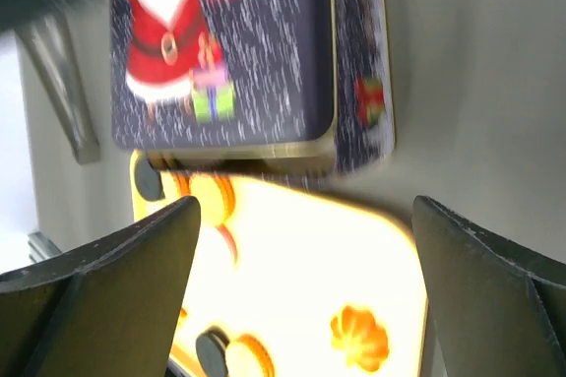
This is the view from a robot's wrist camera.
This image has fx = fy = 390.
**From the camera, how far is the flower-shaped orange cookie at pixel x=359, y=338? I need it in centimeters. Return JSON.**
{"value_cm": 23.9}

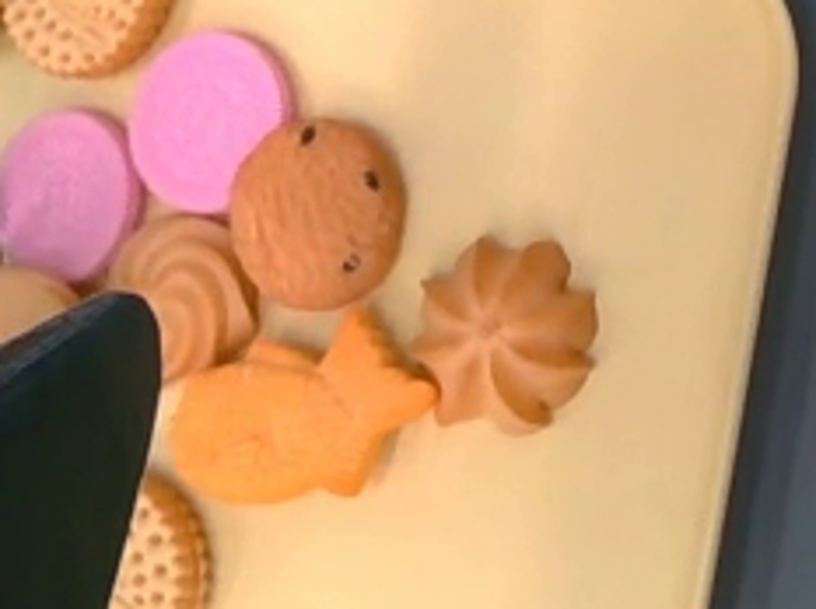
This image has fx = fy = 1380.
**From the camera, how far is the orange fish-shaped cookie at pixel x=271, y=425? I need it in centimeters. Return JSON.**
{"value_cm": 30.8}

